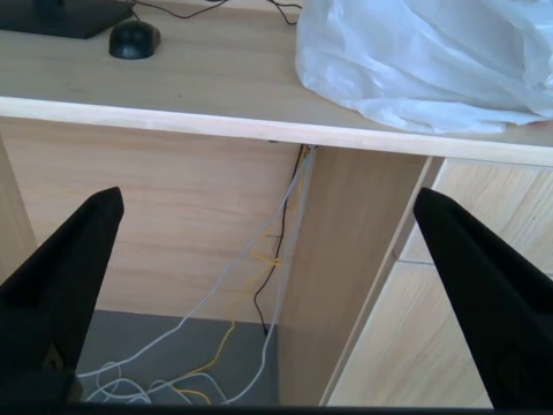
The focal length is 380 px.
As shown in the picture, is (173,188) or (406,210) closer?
(406,210)

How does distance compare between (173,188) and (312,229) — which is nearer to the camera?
(312,229)

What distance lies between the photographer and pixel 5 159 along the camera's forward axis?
80.9cm

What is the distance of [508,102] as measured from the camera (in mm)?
323

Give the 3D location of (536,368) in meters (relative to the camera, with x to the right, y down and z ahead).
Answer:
(0.052, 0.032, 0.078)

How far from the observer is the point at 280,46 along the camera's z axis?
51.1 centimetres

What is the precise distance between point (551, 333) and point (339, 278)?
0.527 metres

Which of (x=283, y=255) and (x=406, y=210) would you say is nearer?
(x=406, y=210)

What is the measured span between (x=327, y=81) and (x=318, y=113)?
0.042 meters

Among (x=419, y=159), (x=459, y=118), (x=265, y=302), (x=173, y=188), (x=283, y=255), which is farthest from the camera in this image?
(x=265, y=302)

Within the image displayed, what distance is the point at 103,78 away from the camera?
35.7 centimetres

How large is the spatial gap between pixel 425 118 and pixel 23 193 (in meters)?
0.947

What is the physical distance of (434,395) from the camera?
595 millimetres

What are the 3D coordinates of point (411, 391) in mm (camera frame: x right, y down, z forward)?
(206, 283, 586)

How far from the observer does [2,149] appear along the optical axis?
79.7 cm

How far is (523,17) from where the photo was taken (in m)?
0.249

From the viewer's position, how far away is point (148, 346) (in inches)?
42.49

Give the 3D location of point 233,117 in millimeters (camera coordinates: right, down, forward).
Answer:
(-38, -77, 318)

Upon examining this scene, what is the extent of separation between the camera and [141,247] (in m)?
1.006

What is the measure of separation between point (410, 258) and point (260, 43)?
34.4 cm

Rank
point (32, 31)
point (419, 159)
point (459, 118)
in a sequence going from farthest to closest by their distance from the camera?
1. point (32, 31)
2. point (419, 159)
3. point (459, 118)

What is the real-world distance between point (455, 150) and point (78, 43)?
442mm
